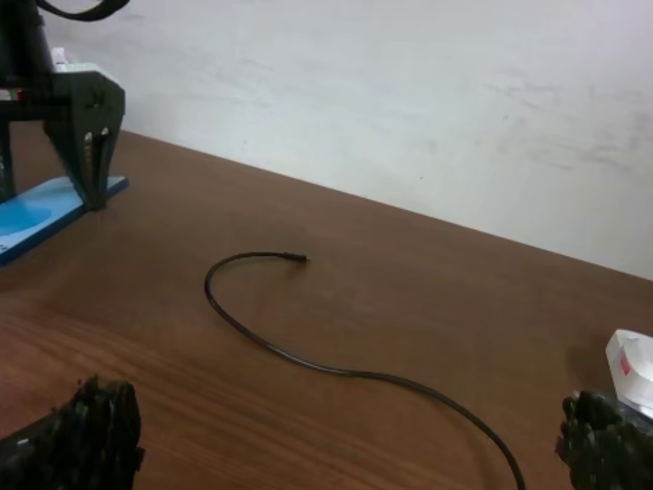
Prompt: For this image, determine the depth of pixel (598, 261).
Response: About 56.9 cm

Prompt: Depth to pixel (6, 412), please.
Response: About 28.3 cm

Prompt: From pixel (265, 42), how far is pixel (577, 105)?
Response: About 40.1 cm

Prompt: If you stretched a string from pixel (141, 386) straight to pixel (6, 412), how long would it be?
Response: About 7.3 cm

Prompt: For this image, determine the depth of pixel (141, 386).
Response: About 31.2 cm

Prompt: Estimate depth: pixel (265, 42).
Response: About 60.5 cm

